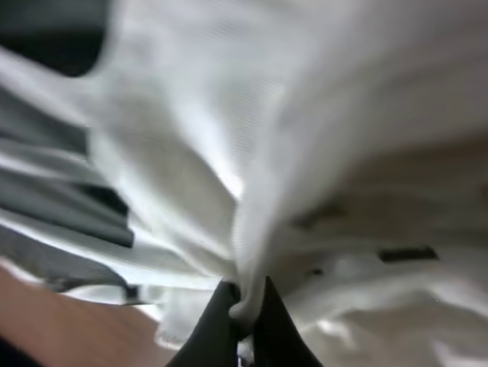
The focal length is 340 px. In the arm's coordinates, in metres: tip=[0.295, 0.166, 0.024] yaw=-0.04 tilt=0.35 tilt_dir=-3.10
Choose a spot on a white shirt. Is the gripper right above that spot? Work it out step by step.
White shirt: pixel (334, 118)
Going straight down, the gripper lands at: (267, 262)
Error right in the picture ≈ 0.015 m
Error up in the picture ≈ 0.048 m
Picture right, in the arm's axes = (cos(yaw), sin(yaw)) = (cos(-0.04), sin(-0.04)) = (0.999, -0.040)
Picture up, in the arm's axes = (-sin(yaw), cos(yaw)) = (0.040, 0.999)
Move = error right × picture right + error up × picture up = 0.015 × (0.999, -0.040) + 0.048 × (0.040, 0.999) = (0.017, 0.047) m
Goal = tip + move = (0.295, 0.166) + (0.017, 0.047) = (0.312, 0.213) m
Length of the move = √(0.017² + 0.047²) = 0.050 m
Lined up (within 0.02 m)? 0.050 ≥ 0.02, so no
